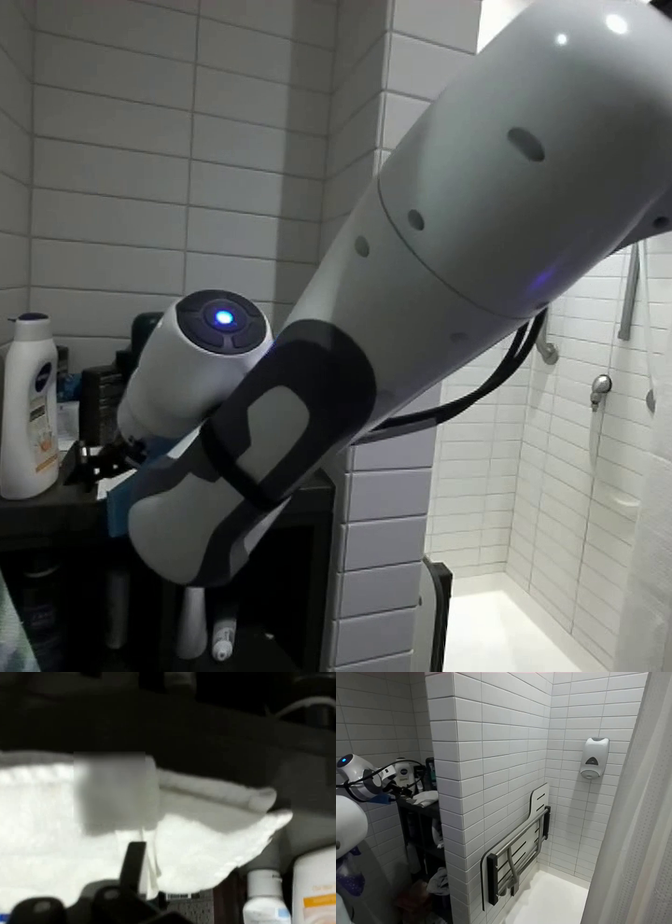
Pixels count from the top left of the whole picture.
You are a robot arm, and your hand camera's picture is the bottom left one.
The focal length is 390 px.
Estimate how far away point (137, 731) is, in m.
0.192
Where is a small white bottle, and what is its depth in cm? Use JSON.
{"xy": [266, 913], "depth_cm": 32.2}
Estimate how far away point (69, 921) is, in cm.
11.1
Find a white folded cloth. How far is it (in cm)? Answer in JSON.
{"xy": [20, 822], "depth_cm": 16.4}
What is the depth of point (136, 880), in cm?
12.5
